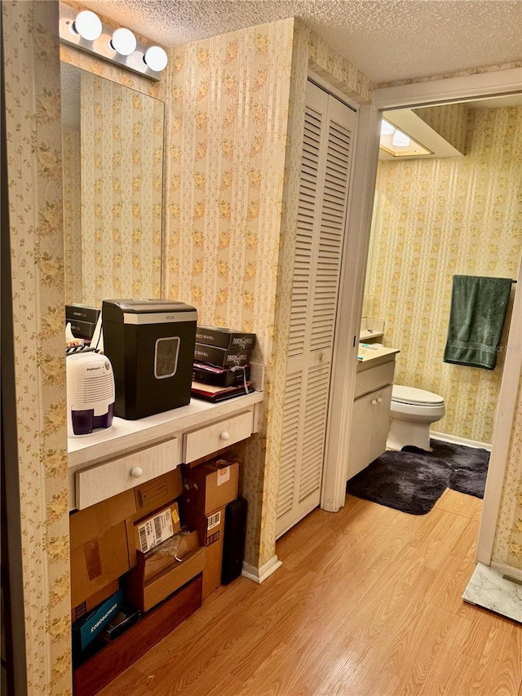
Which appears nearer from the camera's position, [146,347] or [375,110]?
[146,347]

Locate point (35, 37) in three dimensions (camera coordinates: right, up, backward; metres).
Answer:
(-0.50, 0.69, -1.10)

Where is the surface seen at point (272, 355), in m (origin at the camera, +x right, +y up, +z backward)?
(0.05, -0.03, -2.06)

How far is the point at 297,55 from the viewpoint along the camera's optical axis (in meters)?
1.88

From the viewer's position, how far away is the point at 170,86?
2.21 m

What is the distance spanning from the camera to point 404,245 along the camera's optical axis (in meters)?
4.16

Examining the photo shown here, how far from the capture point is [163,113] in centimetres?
223

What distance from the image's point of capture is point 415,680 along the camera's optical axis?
1.72m

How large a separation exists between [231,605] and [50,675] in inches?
32.6

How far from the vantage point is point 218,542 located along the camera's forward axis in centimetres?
205

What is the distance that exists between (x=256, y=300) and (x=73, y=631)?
4.31 feet

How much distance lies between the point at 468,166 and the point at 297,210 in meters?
2.43

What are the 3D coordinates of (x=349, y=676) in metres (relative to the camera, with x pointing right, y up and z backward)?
(0.31, -1.14, -1.72)

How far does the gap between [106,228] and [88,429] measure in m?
1.06

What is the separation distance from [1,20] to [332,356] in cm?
204

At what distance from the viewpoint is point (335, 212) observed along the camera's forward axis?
2.47m

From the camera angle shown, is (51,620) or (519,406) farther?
(519,406)

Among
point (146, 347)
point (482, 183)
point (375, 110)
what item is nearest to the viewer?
point (146, 347)

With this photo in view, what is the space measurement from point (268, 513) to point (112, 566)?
786 mm

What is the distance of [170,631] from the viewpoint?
1.86 m

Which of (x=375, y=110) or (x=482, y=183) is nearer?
(x=375, y=110)

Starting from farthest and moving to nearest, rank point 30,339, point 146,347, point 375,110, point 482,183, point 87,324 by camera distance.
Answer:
1. point 482,183
2. point 375,110
3. point 87,324
4. point 146,347
5. point 30,339

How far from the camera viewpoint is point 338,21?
1.84 metres
